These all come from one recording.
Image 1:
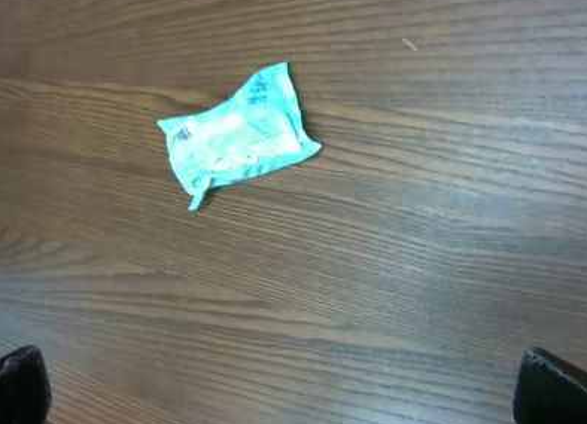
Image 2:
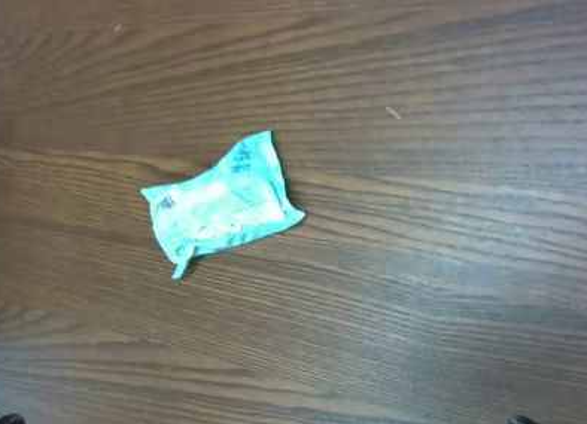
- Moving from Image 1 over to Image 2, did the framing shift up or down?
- up
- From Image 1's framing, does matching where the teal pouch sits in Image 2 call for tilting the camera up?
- yes
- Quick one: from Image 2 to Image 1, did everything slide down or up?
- up
